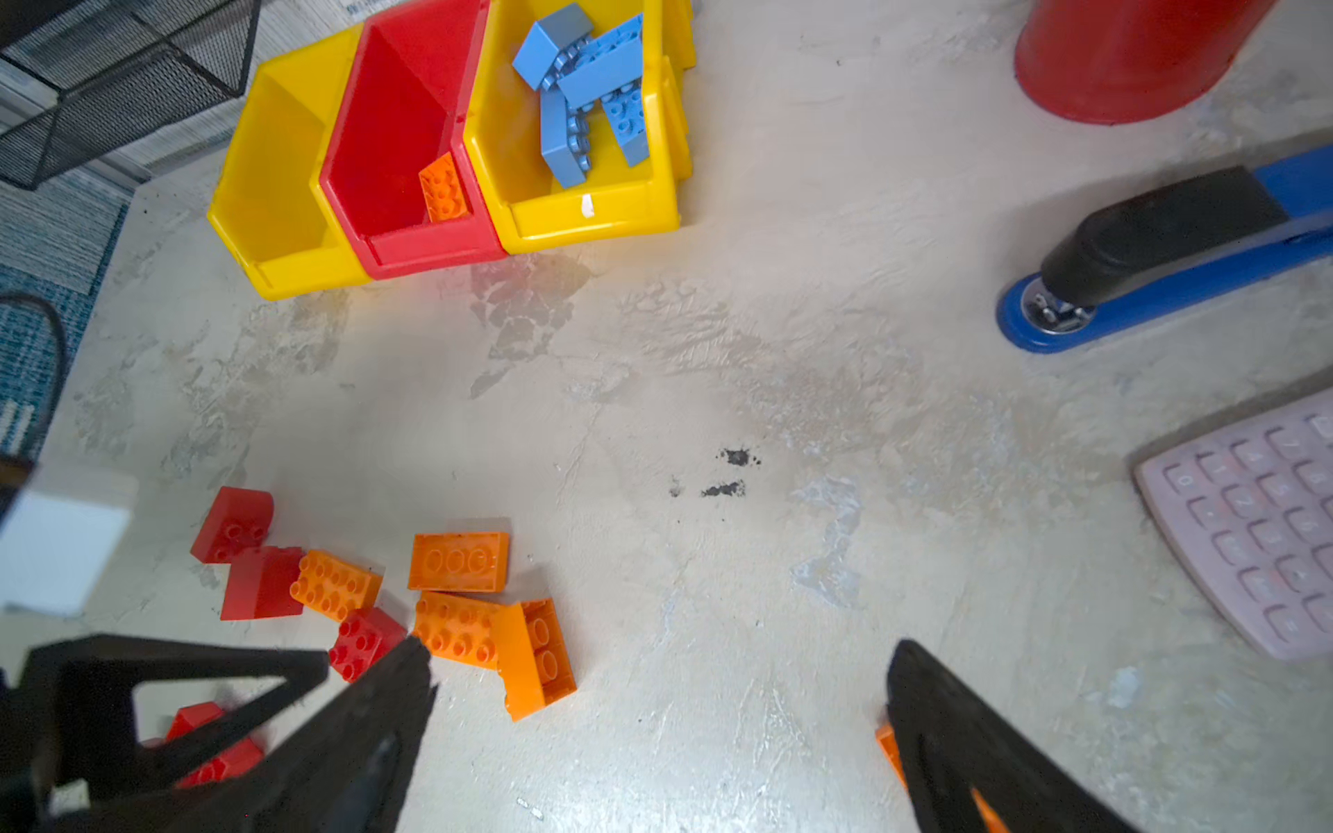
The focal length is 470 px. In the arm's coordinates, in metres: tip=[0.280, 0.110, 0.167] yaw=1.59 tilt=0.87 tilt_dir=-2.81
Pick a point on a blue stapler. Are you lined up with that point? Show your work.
Blue stapler: pixel (1168, 251)
Where the gripper would land, going straight down: (760, 626)
Error right in the picture ≈ 0.161 m
Error up in the picture ≈ 0.120 m
Picture right, in the arm's axes = (cos(yaw), sin(yaw)) = (cos(1.59), sin(1.59)) = (-0.019, 1.000)
Picture up, in the arm's axes = (-sin(yaw), cos(yaw)) = (-1.000, -0.019)
Move = error right × picture right + error up × picture up = 0.161 × (-0.019, 1.000) + 0.120 × (-1.000, -0.019) = (-0.123, 0.159) m
New position = tip + move = (0.280, 0.110) + (-0.123, 0.159) = (0.157, 0.269) m
Length of the move = √((-0.123)² + 0.159²) = 0.201 m
Lined up (within 0.02 m)? 0.201 ≥ 0.02, so no
